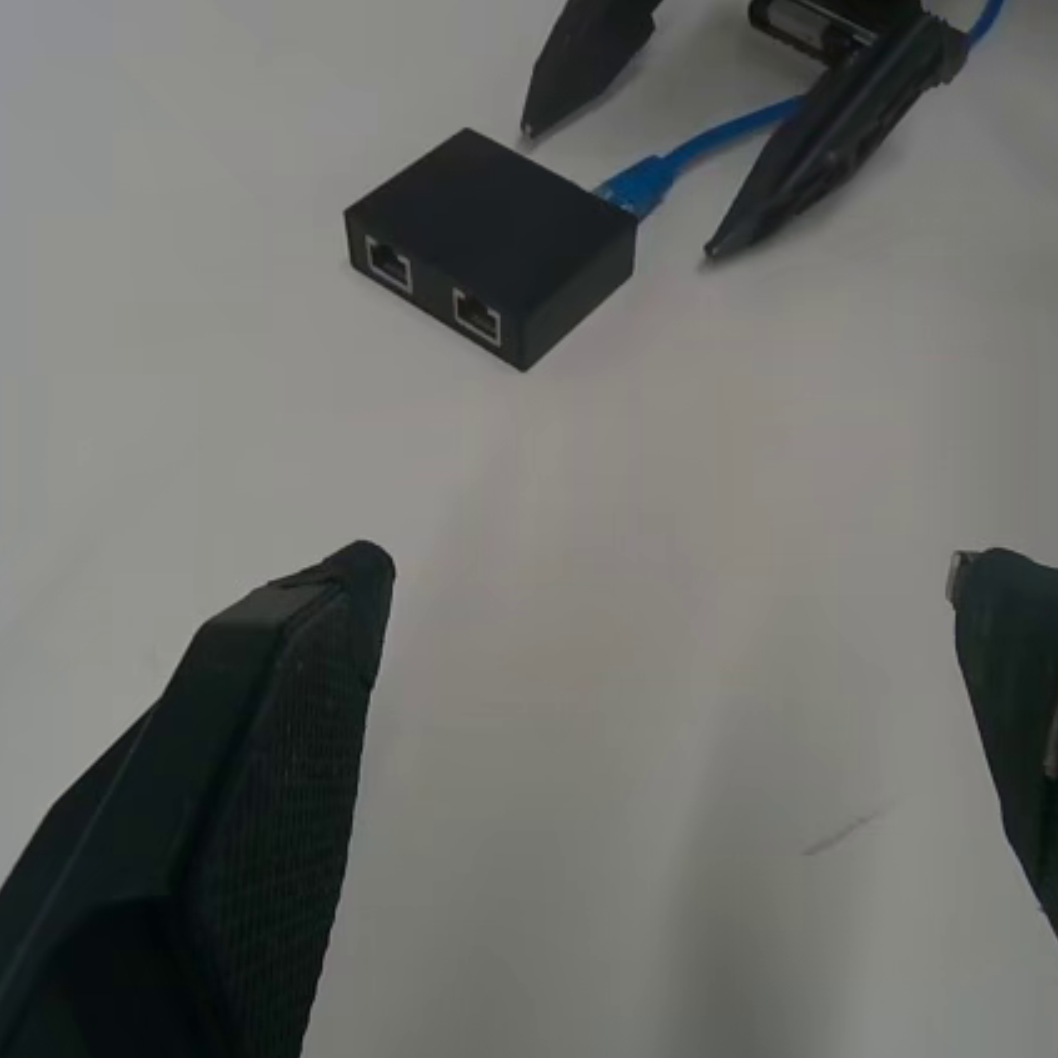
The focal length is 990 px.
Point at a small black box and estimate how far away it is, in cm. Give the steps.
Position in the image: (478, 233)
Opposite edges: (389, 180), (597, 305)
Span in pixels = sqrt((597 - 389)^2 + (305 - 180)^2) = 243 px
Real span ≈ 5.8 cm
Depth = focal length * real span / span in pixels = 990 * 5.8 / 243 = 23.6 cm
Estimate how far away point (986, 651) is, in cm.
9.4
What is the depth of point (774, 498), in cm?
21.5
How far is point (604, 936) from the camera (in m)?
0.160
